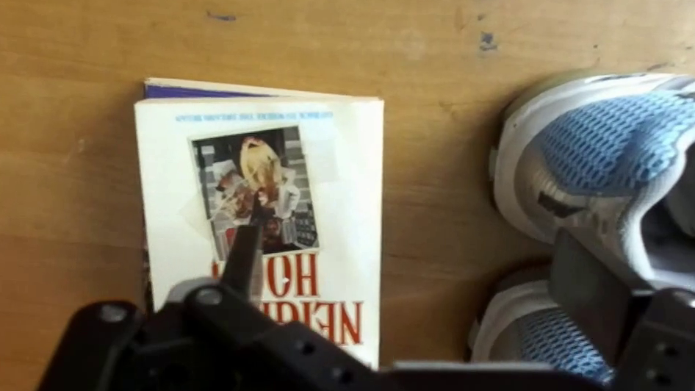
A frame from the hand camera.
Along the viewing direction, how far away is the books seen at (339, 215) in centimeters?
~24 centimetres
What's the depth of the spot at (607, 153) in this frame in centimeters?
~20 centimetres
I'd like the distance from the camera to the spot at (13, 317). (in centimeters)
~30 centimetres
